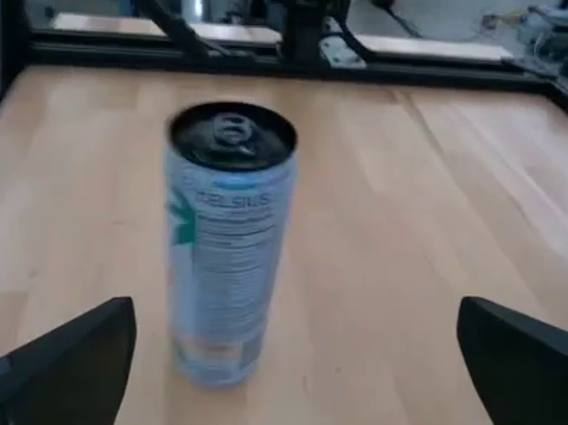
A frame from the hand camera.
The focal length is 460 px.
Estimate the canned beverage's real width, not how big it looks in the image. Give it in metres. Best guess: 0.050 m.
Guess how far the canned beverage is from the lens. Give it in metres. It's about 0.181 m away.
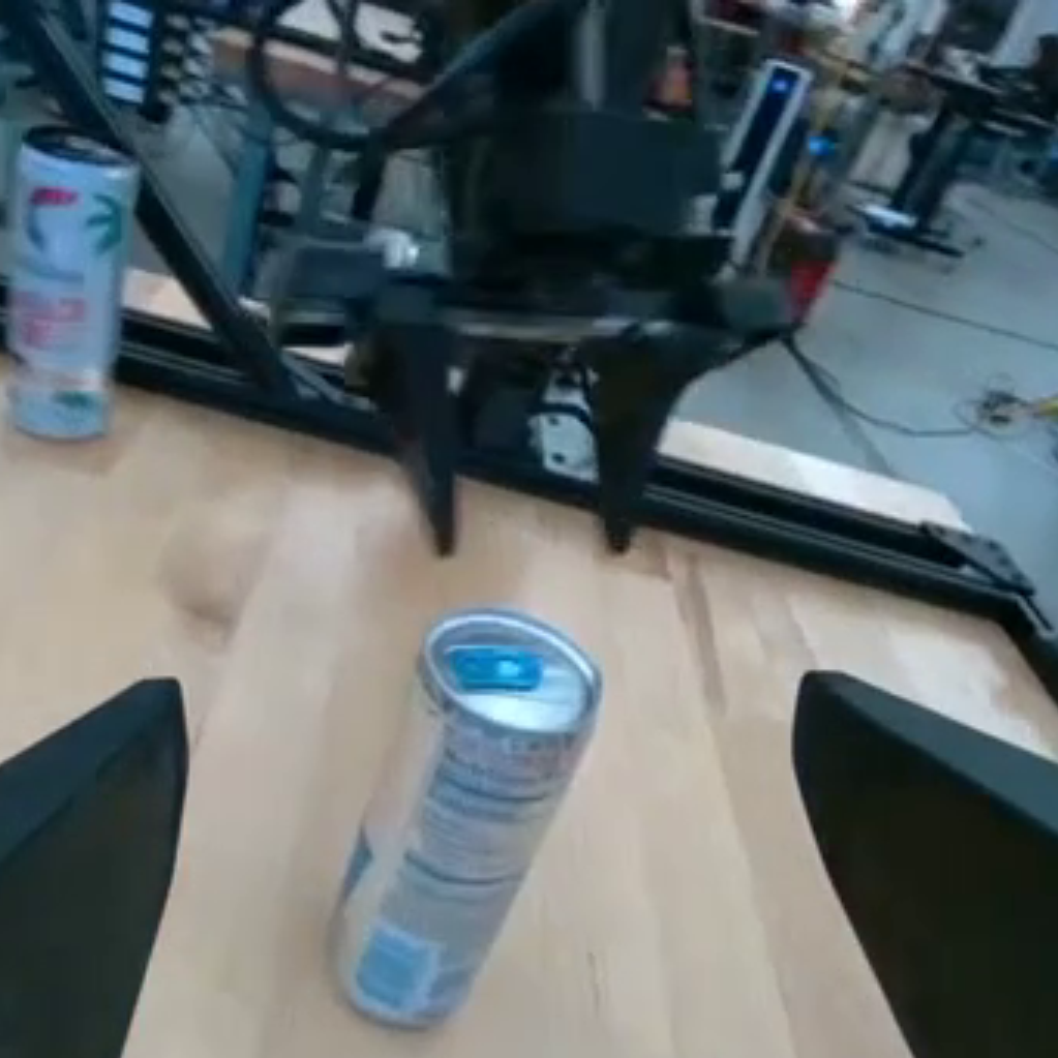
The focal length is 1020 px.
Estimate the can near (72,175)'s real width, not how big it looks in the image. Give it in metres. Best guess: 0.056 m.
Guess how far the can near (72,175) is from the lens. Give it in metres. It's about 0.473 m away.
